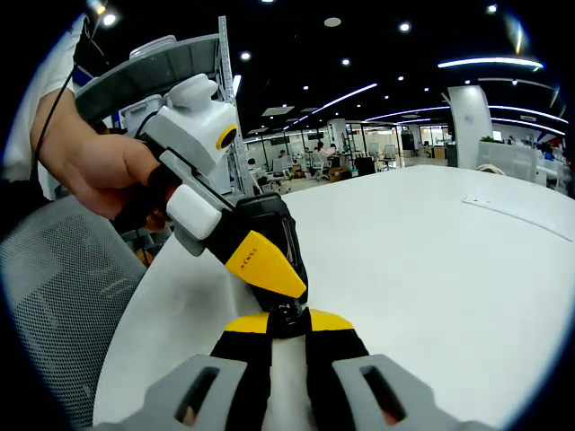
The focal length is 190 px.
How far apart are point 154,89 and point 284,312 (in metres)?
1.900

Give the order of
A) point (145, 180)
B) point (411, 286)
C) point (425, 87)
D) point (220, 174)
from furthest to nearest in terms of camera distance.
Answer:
point (425, 87) → point (220, 174) → point (411, 286) → point (145, 180)

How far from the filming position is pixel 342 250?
0.215 metres

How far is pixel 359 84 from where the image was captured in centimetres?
371.1

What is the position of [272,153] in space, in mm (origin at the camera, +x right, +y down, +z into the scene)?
(-517, -1979, 5249)

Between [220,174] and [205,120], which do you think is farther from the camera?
[220,174]

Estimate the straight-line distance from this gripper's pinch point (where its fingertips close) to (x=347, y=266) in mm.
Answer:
81

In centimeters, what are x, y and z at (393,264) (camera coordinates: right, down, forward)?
(10.3, 4.2, 16.7)

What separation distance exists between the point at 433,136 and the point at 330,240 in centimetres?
654.5

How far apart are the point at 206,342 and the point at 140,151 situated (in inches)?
6.08

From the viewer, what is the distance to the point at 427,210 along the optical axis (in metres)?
0.267

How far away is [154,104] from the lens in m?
0.784

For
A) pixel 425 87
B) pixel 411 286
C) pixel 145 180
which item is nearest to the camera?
pixel 145 180

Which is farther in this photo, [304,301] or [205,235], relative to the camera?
[304,301]

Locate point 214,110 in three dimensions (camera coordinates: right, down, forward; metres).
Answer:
(-0.061, -0.089, 0.124)

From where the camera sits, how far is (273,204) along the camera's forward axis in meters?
0.151

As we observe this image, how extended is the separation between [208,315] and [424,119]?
6.869m

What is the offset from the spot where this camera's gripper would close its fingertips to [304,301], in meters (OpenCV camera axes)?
(0.007, 0.002, 0.018)

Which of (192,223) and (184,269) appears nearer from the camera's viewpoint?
(192,223)

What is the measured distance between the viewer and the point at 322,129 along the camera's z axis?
5.183 meters

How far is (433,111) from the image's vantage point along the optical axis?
393.5 centimetres

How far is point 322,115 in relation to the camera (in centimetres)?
501.2

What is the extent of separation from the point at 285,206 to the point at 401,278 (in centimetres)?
12.2

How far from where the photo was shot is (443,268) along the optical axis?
0.136 meters

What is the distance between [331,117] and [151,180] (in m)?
5.968

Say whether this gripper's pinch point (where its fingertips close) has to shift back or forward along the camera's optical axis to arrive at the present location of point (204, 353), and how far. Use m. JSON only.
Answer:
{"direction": "back", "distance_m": 0.020}

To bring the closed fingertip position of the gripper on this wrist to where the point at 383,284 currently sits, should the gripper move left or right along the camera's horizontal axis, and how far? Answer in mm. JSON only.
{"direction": "right", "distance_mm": 77}
